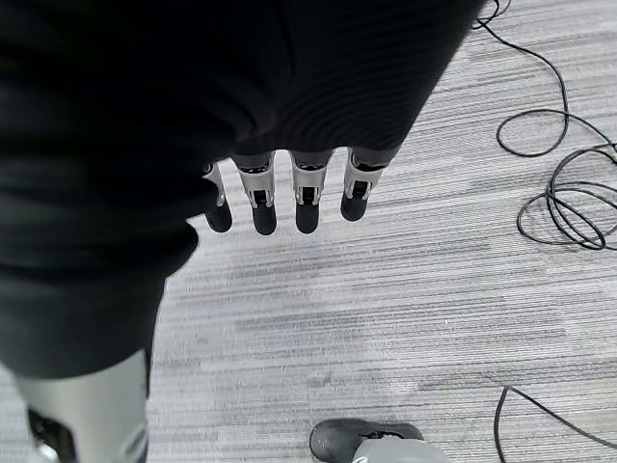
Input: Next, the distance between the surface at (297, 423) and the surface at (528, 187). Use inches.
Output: Roughly 25.6 inches in a straight line.
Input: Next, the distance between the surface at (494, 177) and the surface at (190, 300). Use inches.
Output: Roughly 27.5 inches in a straight line.
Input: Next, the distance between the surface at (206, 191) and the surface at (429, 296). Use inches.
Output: Roughly 23.9 inches in a straight line.
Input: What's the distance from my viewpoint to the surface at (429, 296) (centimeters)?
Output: The depth is 59.0 centimeters.
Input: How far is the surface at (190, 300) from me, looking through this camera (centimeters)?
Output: 69.0 centimeters.
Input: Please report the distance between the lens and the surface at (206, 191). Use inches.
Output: Estimated at 2.5 inches.
